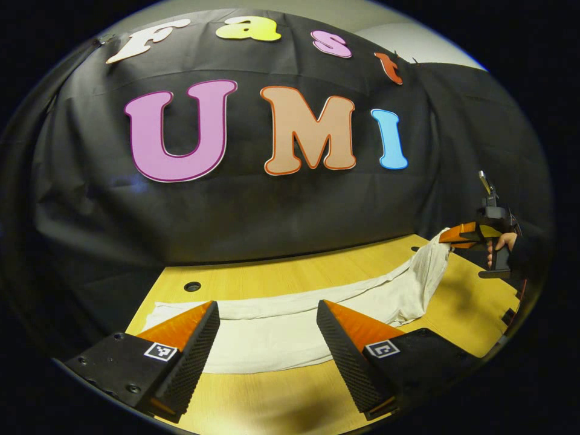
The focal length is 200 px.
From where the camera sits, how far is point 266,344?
0.28m

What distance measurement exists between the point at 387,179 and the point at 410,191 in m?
0.16

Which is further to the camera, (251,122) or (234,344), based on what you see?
(251,122)

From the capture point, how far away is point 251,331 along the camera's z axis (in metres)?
0.32

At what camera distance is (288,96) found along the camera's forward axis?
0.46 meters

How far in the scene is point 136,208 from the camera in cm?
41.9

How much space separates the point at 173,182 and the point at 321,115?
48.3 cm

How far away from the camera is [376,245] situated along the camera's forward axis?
28.79 inches

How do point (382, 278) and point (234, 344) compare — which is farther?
point (382, 278)

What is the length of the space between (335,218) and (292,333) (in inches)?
17.16

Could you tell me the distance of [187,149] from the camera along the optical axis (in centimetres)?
42.2

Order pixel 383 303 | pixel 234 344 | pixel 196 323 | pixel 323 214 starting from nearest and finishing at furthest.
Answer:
pixel 196 323, pixel 234 344, pixel 383 303, pixel 323 214

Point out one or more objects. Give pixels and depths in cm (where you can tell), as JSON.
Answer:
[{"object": "tabletop", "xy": [255, 399]}, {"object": "black cloth wall", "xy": [80, 199]}, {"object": "white trousers", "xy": [267, 335], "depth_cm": 30.4}]

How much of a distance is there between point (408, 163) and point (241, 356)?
0.88 m

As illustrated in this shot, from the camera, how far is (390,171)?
646 mm

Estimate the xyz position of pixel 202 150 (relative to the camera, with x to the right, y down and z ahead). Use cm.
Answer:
(-22.1, -20.0, 43.3)

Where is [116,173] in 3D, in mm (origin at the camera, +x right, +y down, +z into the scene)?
(-467, -145, 358)

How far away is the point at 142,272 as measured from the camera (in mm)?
489
